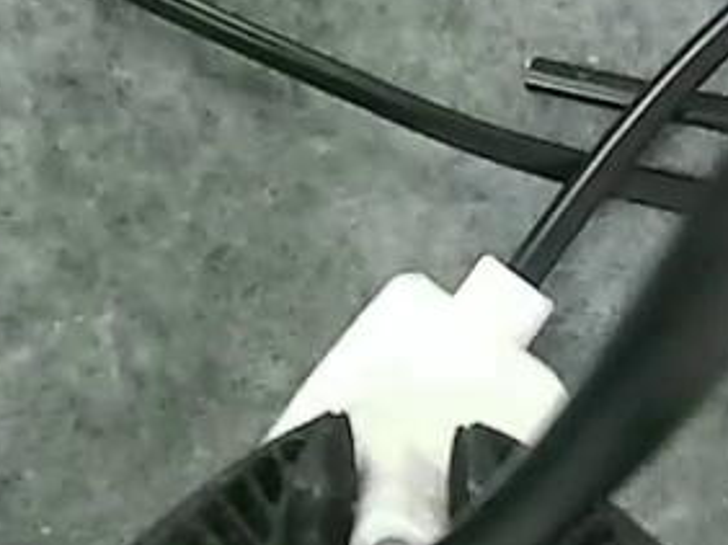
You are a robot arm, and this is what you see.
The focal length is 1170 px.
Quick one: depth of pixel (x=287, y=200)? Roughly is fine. 154mm
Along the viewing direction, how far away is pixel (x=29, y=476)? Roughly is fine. 161mm
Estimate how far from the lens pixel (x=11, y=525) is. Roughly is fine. 162mm
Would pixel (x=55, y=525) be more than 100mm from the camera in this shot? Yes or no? Yes
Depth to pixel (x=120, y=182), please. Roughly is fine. 156mm
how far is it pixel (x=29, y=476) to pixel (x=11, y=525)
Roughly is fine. 7mm
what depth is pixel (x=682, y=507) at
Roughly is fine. 157mm
